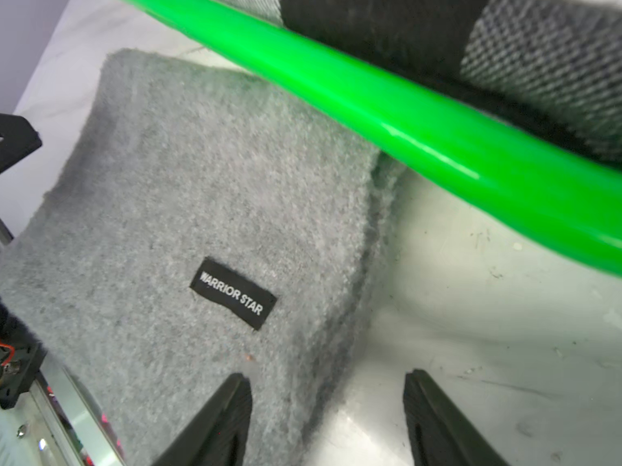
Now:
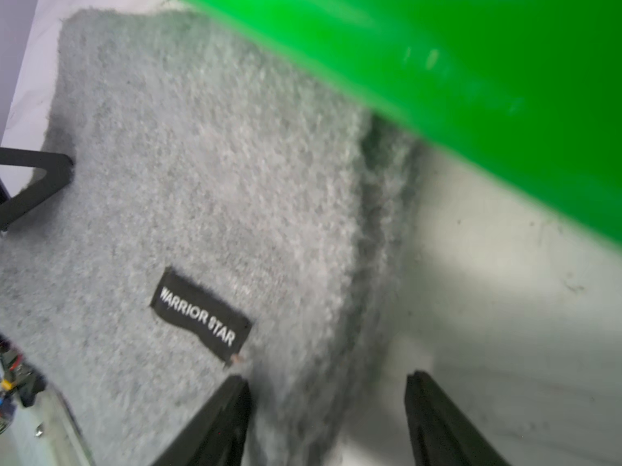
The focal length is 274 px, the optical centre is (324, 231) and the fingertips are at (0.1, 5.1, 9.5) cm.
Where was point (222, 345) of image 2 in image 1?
[252, 315]
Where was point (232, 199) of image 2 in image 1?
[267, 206]
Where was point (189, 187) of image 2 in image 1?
[230, 197]
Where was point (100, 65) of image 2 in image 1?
[149, 97]
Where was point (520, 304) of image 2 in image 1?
[465, 287]
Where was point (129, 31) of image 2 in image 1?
[183, 76]
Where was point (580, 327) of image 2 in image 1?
[500, 300]
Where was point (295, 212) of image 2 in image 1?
[322, 214]
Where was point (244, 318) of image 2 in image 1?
[271, 295]
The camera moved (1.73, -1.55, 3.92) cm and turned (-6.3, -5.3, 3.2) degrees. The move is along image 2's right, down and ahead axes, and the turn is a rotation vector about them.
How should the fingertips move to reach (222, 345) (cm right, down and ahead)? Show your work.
In image 1: (252, 315)
Lens distortion: small
With the camera's turn undone = (252, 315) rotated by (6.3, 5.3, -3.2) degrees = (284, 285)
Shift in x = 284 - 222 = 62 px
Pixels from centre = 284 - 324 = -40 px
Depth = (focal length * move right - pixels from centre * move ahead) / shift = (274 * 1.73 - (-40) * 3.92) / 62 = (474.02 - (-156.8)) / 62 = 630.82 / 62 = 10.2 cm
Right of the camera ≈ -3.8 cm
Down from the camera ≈ 4.0 cm
Offset = (right, down, depth) - fingertips = (-3.8, 4.0, 10.2) - (0.1, 5.1, 9.5) = (-3.9, -1.1, 0.7) cm
Between the fingers? maybe
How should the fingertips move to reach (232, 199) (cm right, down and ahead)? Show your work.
In image 1: (267, 206)
Lens distortion: small
With the camera's turn undone = (267, 206) rotated by (6.3, 5.3, -3.2) degrees = (290, 178)
Shift in x = 290 - 232 = 58 px
Pixels from centre = 290 - 324 = -34 px
Depth = (focal length * move right - pixels from centre * move ahead) / shift = (274 * 1.73 - (-34) * 3.92) / 58 = (474.02 - (-133.28)) / 58 = 607.3 / 58 = 10.5 cm
Right of the camera = (x - centre x) * depth / focal length = (232 - 324) * 10.5 / 274 = -3.5 cm
Down from the camera = (y - centre y) * depth / focal length = (199 - 231) * 10.5 / 274 = -1.2 cm
Offset = (right, down, depth) - fingertips = (-3.5, -1.2, 10.5) - (0.1, 5.1, 9.5) = (-3.6, -6.3, 1.0) cm
Between the fingers? no
